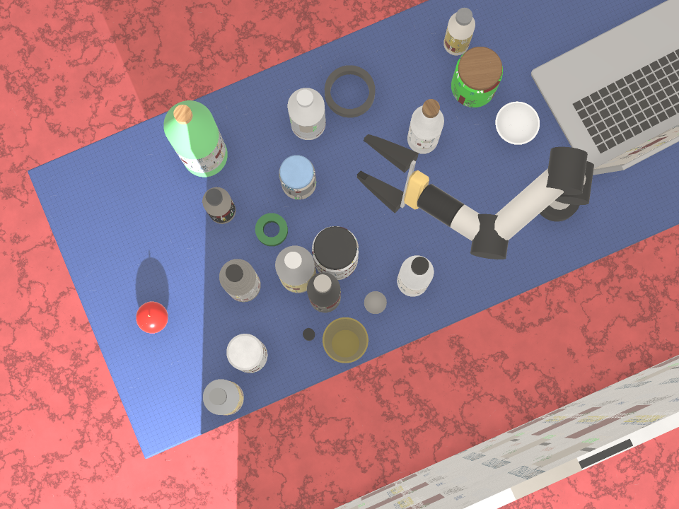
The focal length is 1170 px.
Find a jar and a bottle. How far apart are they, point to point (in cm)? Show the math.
Jar: at (477, 76), depth ~ 215.7 cm
Bottle: at (295, 268), depth ~ 202.4 cm
Gap across the image ~ 48.2 cm
Depth gap = 215.7 - 202.4 = 13.3 cm
Total distance = sqrt(gap across the image**2 + depth gap**2) = sqrt(48.2**2 + 13.3**2) = 50.0 cm
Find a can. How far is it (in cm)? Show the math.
Pixel: (247, 353)
Edges: (232, 339), (261, 368)
Span in pixels = sqrt((261 - 232)**2 + (368 - 339)**2) = 41 px
Real span ~ 7.7 cm
Depth = focal length * real span / span in pixels = 1170 * 7.7 / 41 = 219.7 cm
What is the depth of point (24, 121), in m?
3.060
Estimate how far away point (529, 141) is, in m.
2.247
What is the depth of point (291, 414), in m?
2.950
